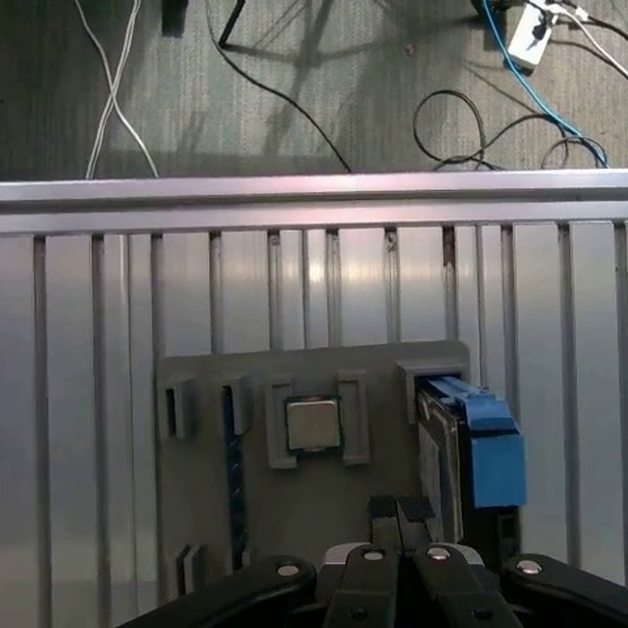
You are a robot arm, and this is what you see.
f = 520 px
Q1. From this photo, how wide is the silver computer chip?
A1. 3.3 cm

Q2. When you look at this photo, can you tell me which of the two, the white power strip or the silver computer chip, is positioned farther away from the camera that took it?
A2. The white power strip

